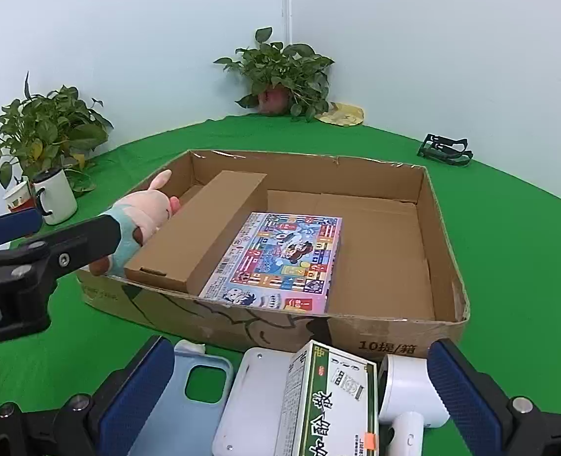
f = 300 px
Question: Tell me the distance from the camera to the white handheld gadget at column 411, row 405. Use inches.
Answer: ~6.2 inches

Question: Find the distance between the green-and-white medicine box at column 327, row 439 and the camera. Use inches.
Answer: ~5.6 inches

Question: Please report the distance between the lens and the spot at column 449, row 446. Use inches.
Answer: ~6.4 inches

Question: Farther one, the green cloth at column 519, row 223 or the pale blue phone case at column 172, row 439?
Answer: the green cloth

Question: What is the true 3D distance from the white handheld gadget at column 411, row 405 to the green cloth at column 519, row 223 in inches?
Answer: ~18.8 inches

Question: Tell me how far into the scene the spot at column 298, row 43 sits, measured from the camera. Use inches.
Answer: ~43.8 inches

